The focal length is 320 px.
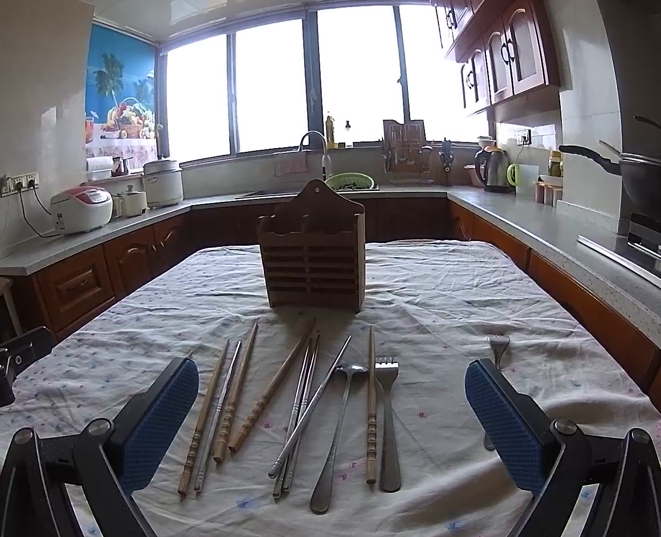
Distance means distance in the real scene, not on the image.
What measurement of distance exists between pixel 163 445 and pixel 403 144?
1985 mm

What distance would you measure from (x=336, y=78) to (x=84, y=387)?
2399mm

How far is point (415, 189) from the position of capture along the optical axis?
1612mm

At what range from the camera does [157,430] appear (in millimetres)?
73

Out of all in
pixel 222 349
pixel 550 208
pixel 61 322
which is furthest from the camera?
pixel 550 208

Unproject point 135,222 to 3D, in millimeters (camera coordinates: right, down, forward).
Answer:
(-915, -212, 1278)

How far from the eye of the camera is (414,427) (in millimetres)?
236

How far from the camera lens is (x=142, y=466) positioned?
0.201 feet

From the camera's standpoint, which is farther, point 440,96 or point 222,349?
point 440,96

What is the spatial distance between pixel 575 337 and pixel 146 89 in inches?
115.76

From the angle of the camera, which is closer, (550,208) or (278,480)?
(278,480)

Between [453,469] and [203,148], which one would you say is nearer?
[453,469]

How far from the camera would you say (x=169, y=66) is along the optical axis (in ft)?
7.002

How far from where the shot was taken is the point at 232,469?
0.202 metres

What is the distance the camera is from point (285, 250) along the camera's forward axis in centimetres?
45.2

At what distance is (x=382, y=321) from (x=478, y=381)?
0.328 metres

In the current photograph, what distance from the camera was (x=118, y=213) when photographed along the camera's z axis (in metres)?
1.449

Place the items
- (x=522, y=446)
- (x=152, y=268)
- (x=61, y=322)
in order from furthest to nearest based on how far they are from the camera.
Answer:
1. (x=152, y=268)
2. (x=61, y=322)
3. (x=522, y=446)

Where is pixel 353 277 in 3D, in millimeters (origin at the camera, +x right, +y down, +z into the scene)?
(32, 13, 442)

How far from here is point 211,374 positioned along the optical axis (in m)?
0.323

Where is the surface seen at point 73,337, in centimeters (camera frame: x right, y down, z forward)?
(-41.9, 11.4, 38.4)

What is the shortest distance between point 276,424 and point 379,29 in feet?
8.454

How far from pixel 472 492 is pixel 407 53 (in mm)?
2537
